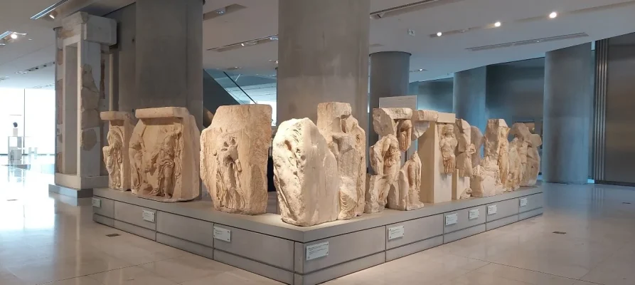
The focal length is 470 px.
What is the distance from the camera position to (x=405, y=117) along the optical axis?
5652mm

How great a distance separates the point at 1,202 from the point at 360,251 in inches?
285

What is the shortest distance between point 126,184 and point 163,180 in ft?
3.57

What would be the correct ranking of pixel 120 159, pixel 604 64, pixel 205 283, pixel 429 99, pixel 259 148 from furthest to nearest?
pixel 429 99 → pixel 604 64 → pixel 120 159 → pixel 259 148 → pixel 205 283

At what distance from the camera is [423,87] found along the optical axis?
918 inches

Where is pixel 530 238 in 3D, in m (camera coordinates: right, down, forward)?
(2.77, 1.24, 6.16)

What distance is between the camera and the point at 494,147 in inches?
301

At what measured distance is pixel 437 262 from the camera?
4.93m

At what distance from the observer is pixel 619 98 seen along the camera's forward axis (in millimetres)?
13617

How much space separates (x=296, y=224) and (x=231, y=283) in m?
0.77

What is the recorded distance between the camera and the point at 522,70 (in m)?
18.5

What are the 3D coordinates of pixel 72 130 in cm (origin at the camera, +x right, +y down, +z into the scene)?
(-515, -26, 995)

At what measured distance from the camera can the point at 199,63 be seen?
337 inches

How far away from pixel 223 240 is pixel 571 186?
11278 millimetres

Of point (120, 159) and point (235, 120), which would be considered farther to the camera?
point (120, 159)

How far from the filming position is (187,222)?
5.24 meters

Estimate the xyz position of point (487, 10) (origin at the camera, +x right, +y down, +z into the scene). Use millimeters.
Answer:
(3322, -2578, 9258)

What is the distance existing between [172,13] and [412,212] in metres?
5.43

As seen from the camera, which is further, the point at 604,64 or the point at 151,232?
the point at 604,64

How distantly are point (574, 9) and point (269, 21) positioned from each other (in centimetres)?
626

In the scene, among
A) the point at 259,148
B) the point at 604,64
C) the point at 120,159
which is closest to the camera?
the point at 259,148

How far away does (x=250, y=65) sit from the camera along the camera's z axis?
56.5 ft

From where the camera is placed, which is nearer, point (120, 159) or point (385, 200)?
point (385, 200)
